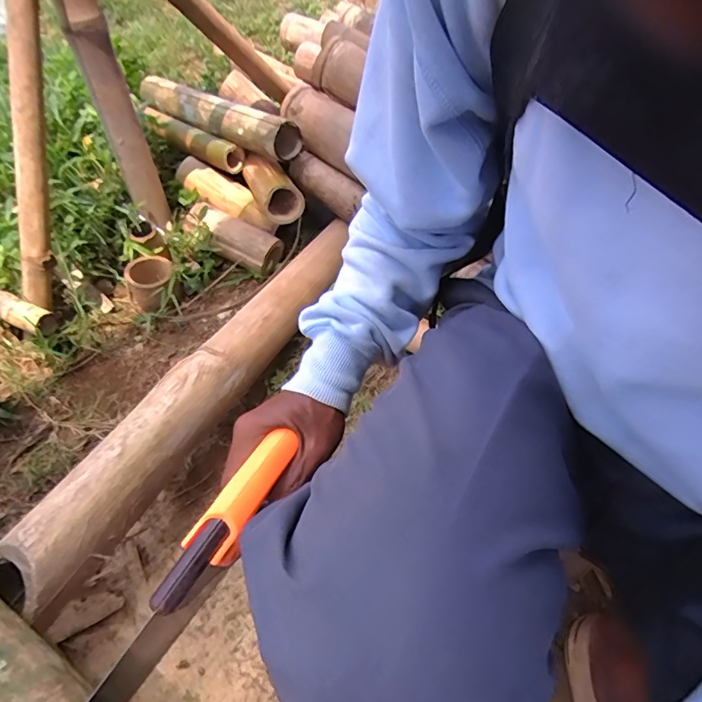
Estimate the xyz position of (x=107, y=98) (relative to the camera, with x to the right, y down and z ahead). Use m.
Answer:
(-0.367, -0.381, 0.718)

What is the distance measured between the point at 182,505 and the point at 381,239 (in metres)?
0.459

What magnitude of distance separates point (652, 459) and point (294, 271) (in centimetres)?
62.9

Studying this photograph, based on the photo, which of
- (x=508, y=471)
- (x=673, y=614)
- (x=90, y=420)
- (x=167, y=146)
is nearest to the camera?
(x=508, y=471)

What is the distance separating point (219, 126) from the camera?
0.889 m

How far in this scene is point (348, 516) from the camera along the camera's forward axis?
199 mm

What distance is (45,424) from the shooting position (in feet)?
2.265

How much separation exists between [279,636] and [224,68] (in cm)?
128.4

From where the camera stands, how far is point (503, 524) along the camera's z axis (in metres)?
0.186

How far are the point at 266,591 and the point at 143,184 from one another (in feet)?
2.699

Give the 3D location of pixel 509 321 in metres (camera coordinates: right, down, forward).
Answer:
(0.114, -0.021, 0.340)

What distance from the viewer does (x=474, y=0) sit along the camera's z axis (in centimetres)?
22.6

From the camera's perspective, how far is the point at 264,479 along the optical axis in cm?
35.3

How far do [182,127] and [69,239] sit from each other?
1.104 ft

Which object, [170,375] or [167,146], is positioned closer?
[170,375]

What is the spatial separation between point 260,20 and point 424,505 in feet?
5.290

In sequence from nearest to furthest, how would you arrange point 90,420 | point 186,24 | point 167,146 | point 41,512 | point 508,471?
point 508,471, point 41,512, point 90,420, point 167,146, point 186,24

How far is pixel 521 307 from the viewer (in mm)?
333

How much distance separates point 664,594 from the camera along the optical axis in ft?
1.048

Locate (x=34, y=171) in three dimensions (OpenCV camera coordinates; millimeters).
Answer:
(-439, -249, 659)

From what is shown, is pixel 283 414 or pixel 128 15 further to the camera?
pixel 128 15

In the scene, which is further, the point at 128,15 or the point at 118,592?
the point at 128,15

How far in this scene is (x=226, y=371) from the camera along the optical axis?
64.2cm
